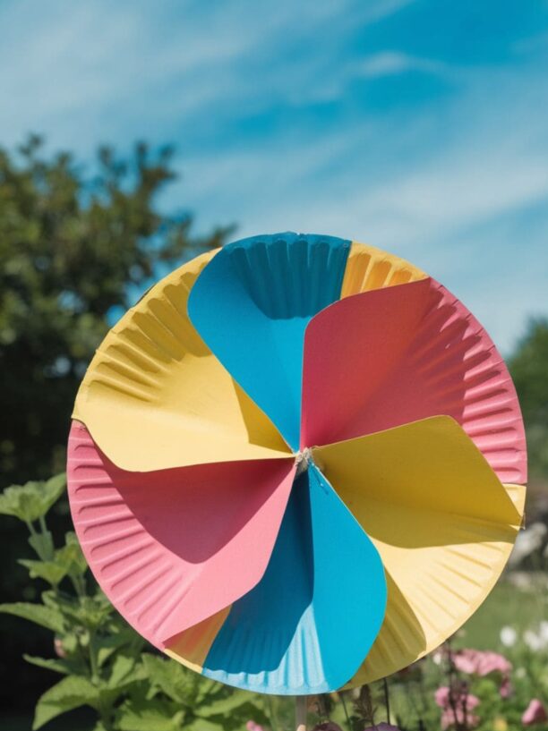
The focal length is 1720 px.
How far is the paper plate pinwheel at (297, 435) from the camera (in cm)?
88.2
